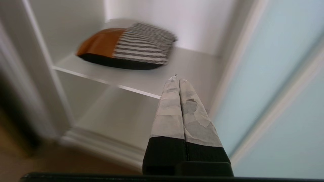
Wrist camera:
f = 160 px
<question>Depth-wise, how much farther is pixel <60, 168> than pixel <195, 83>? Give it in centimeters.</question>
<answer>About 16.5 cm.</answer>
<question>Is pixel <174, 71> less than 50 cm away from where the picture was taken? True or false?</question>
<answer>False.</answer>
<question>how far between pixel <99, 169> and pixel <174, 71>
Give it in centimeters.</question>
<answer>About 69.1 cm.</answer>
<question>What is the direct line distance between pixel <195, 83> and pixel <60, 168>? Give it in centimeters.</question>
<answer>About 86.8 cm.</answer>
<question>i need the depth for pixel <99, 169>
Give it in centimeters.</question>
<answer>About 92.2 cm.</answer>
